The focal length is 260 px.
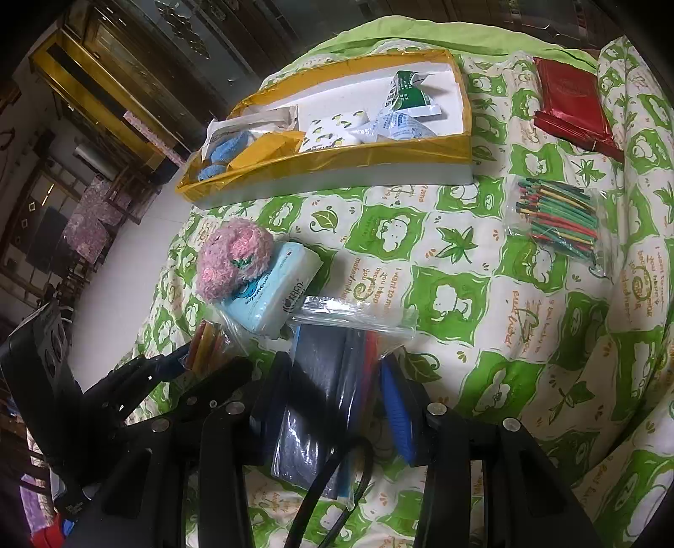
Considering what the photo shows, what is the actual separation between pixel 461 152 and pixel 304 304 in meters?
0.124

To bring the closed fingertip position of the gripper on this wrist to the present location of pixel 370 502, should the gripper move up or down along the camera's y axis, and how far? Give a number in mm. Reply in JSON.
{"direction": "down", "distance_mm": 71}

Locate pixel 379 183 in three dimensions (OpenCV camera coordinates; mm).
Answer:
(33, -77, 171)

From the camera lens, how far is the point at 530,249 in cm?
11.3

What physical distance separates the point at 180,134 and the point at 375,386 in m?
2.807

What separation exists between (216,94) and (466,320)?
1.963 m

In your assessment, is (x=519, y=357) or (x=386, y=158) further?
(x=386, y=158)

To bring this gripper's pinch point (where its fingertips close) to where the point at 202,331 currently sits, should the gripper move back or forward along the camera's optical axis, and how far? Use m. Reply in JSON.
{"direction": "forward", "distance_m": 0.028}

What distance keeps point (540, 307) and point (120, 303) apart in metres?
2.420

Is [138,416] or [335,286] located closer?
[335,286]

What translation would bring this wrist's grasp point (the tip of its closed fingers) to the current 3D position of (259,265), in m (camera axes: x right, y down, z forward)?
(-0.041, -0.050, 0.009)

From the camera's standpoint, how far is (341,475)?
0.089 m

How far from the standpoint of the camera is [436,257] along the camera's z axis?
0.454 ft

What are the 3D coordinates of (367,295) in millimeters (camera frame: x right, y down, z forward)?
(20, 3, 149)

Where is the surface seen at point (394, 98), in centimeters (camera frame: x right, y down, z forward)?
(5.3, -16.8, 17.5)

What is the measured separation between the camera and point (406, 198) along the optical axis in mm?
161

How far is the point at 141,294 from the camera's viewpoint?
142.8 centimetres

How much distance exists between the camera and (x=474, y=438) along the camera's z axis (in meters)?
0.063

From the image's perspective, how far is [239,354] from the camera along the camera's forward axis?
0.535ft

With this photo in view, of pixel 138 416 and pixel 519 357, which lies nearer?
pixel 519 357

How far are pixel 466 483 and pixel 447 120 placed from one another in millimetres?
236

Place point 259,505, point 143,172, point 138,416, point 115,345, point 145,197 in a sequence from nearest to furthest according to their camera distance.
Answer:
1. point 259,505
2. point 138,416
3. point 115,345
4. point 143,172
5. point 145,197

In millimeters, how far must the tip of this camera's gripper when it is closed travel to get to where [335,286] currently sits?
50

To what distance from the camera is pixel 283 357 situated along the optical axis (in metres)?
0.111

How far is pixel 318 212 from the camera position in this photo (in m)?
0.186

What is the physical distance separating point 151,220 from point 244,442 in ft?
8.225

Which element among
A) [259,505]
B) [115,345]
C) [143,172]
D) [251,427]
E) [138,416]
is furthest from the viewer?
[143,172]
